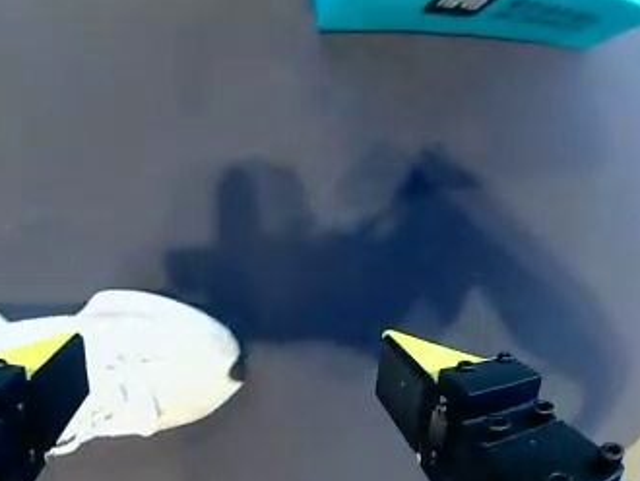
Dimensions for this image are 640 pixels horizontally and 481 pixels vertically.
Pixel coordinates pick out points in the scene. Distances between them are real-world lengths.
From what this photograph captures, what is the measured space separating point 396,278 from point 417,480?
0.758 ft

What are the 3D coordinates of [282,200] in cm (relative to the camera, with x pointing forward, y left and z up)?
(31.4, 2.9, 3.1)

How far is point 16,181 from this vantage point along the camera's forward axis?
0.26 meters

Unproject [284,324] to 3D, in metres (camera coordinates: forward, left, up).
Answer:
(0.323, 0.027, -0.068)

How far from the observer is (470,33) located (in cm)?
34.3

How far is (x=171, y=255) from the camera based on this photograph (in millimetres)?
295

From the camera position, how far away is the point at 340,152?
323mm

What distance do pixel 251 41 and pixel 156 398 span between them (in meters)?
0.27

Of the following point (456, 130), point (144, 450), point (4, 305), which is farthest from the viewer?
point (456, 130)

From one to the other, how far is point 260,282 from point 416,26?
0.838 feet

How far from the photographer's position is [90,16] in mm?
259

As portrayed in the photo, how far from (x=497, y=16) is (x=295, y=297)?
0.30m

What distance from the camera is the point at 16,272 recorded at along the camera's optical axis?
0.26 m

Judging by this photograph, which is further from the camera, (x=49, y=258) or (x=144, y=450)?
(x=144, y=450)

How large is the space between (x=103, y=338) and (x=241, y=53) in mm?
236

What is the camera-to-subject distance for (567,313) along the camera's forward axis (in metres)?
0.41

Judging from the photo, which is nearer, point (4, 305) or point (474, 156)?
point (4, 305)

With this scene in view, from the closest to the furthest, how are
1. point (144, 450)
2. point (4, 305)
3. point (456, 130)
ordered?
point (4, 305) < point (144, 450) < point (456, 130)

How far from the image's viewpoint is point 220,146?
298 millimetres

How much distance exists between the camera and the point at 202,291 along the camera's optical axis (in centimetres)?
30.3

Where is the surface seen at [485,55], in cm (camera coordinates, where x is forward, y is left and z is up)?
(35.7, -17.5, 17.5)

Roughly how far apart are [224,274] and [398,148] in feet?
0.58

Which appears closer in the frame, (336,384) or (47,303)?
(47,303)
